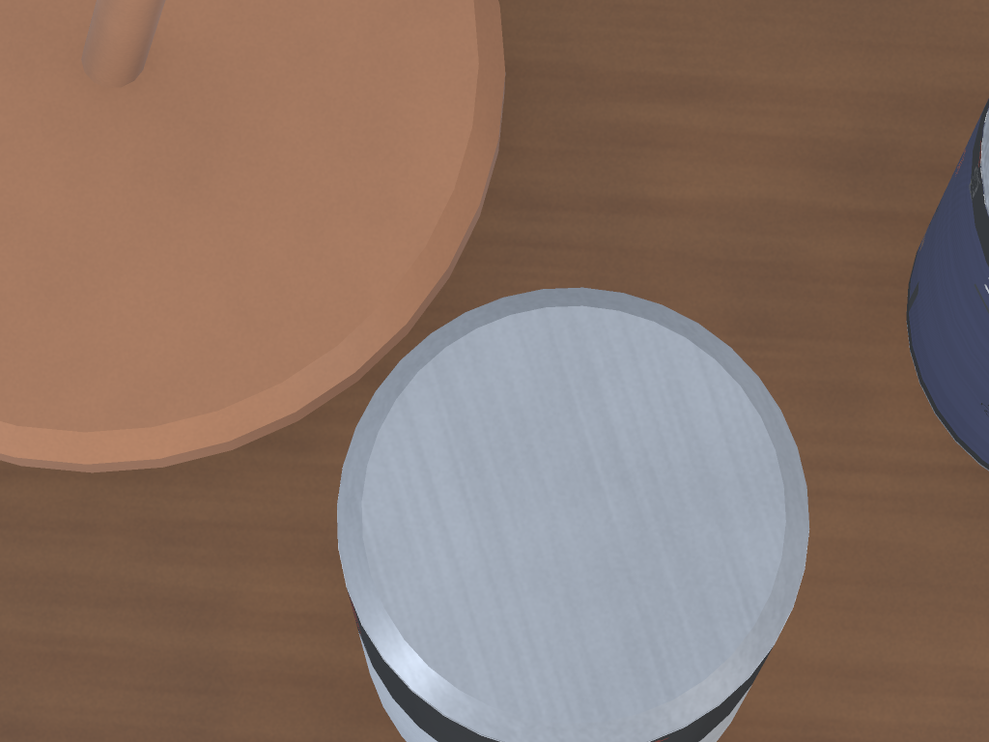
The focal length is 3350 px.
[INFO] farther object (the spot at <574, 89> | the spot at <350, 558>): the spot at <574, 89>
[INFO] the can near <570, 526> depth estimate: 20 inches
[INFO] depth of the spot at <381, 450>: 21 inches
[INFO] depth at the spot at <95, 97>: 25 inches
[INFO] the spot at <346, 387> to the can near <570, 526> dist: 5 inches
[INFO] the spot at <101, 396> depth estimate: 24 inches
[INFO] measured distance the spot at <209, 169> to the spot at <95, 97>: 1 inch
